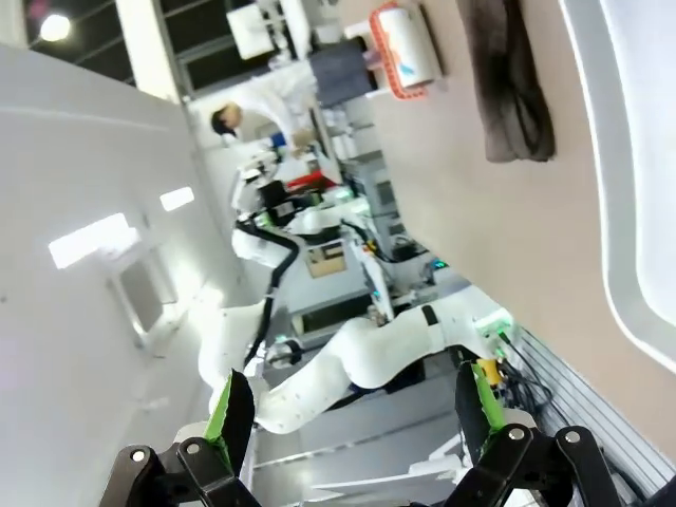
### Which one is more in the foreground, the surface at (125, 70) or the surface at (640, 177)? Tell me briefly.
Should be the surface at (640, 177).

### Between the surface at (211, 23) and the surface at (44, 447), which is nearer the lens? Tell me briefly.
That's the surface at (44, 447).

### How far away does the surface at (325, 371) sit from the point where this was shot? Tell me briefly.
The camera is 83 centimeters from the surface at (325, 371).

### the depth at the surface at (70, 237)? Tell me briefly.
About 212 centimeters.

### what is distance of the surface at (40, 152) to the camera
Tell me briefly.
Its depth is about 194 centimeters.

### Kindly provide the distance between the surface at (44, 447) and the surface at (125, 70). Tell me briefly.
Straight line: 555 centimeters.

